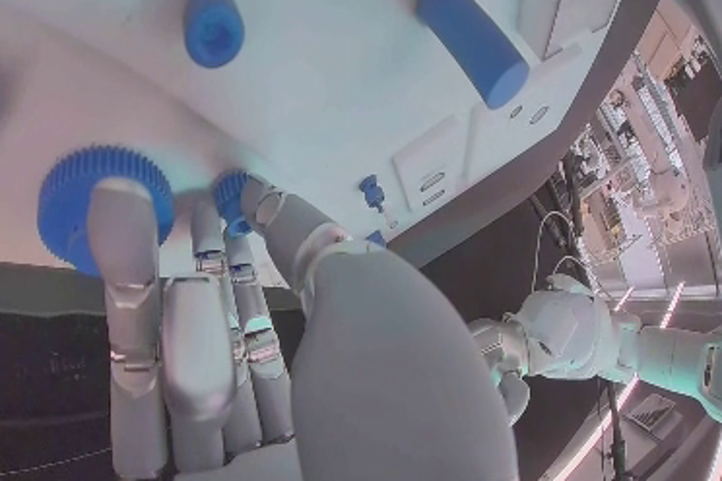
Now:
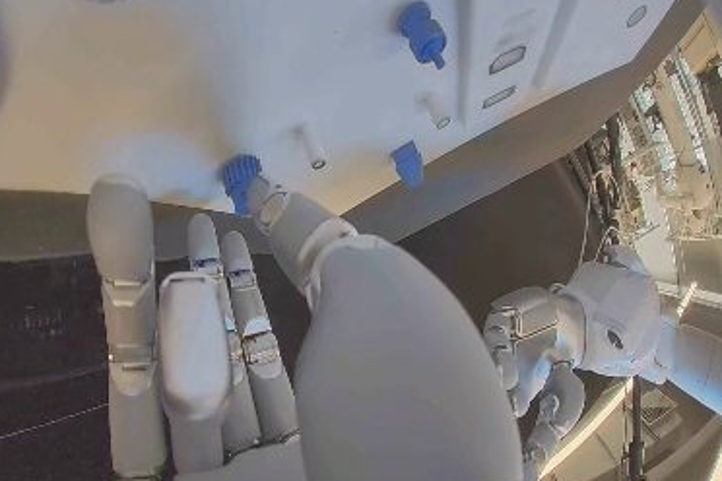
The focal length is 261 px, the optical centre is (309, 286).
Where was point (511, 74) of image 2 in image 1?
[438, 186]
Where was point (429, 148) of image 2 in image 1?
[389, 234]
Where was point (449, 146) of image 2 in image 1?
[406, 227]
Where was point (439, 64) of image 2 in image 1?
[380, 206]
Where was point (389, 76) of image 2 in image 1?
[356, 207]
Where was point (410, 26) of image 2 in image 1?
[366, 188]
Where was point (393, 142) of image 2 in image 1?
[363, 234]
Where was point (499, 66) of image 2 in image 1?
[427, 186]
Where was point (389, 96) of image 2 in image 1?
[357, 215]
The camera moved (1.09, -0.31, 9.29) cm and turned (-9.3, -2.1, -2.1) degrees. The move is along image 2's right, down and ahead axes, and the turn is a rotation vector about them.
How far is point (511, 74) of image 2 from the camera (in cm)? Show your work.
In image 1: (438, 186)
Lens distortion: too large to triangulate
Depth ≈ 10.9 cm
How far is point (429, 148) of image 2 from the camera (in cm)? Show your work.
In image 1: (389, 234)
Lens distortion: too large to triangulate
Depth ≈ 20.1 cm
